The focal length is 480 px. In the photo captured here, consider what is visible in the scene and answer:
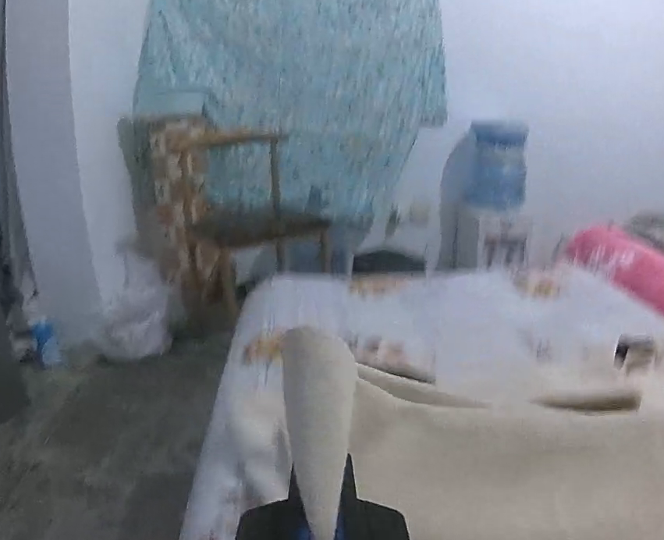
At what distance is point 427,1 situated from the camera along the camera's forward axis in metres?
1.930

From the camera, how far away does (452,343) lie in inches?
21.14

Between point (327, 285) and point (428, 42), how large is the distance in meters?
1.712

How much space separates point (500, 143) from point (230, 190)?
3.900ft

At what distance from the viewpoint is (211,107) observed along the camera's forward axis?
6.621 ft

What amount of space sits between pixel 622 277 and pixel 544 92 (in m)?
1.599

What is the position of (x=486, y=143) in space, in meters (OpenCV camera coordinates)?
(0.659, -0.564, 1.942)

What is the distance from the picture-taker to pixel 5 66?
147.6 centimetres

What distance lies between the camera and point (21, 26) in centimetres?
134.5

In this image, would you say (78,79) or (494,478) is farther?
(78,79)

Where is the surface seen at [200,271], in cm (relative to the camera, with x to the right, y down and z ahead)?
(-52.5, -0.1, 186.4)

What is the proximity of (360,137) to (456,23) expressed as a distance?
0.733 metres

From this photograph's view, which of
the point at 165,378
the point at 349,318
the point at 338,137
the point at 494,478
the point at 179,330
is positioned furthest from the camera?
the point at 338,137

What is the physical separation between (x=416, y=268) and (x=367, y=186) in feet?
1.670

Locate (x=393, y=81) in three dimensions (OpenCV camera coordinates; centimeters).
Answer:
(27.6, -85.9, 203.1)

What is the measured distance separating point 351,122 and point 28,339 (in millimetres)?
1614

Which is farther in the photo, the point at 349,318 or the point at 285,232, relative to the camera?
the point at 285,232

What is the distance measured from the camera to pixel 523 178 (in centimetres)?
197.6

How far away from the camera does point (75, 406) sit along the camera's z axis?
124.4 centimetres

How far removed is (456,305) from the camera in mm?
654

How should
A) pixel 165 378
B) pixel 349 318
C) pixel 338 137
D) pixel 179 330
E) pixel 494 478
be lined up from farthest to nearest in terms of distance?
1. pixel 338 137
2. pixel 179 330
3. pixel 165 378
4. pixel 349 318
5. pixel 494 478

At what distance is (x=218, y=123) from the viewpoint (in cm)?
203.9
